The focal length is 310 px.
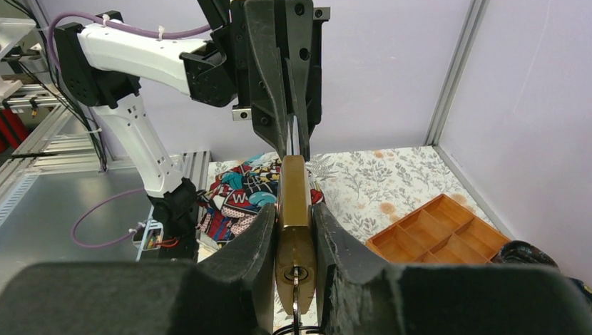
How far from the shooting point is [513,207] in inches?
28.29

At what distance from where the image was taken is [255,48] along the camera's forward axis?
0.22m

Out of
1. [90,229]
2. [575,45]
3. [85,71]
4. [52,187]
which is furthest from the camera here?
[52,187]

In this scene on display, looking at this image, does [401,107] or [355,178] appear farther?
[401,107]

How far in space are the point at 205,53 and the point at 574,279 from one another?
73.7cm

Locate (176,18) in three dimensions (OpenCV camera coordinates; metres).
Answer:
(-0.275, -0.343, 0.711)

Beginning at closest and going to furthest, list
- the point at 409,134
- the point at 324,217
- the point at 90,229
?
the point at 324,217
the point at 90,229
the point at 409,134

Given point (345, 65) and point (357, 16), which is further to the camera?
point (345, 65)

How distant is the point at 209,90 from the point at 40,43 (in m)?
0.61

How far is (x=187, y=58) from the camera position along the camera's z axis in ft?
1.14

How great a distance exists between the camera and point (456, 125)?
90.4cm

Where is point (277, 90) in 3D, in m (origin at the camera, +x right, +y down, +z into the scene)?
(-0.012, -0.053, 0.213)

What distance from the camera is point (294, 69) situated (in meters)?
0.22

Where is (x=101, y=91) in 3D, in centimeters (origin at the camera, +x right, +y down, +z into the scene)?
(-29.1, -11.4, 46.1)

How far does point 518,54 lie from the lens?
670 millimetres

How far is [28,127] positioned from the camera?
208.9 cm

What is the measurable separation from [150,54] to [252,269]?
38.5cm

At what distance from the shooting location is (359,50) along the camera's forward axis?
0.81 m

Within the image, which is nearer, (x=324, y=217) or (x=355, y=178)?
(x=324, y=217)

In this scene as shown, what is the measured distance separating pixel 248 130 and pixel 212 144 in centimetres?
12.1

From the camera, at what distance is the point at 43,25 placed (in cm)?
66.9

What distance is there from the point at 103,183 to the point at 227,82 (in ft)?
2.24

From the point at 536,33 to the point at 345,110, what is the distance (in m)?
0.47
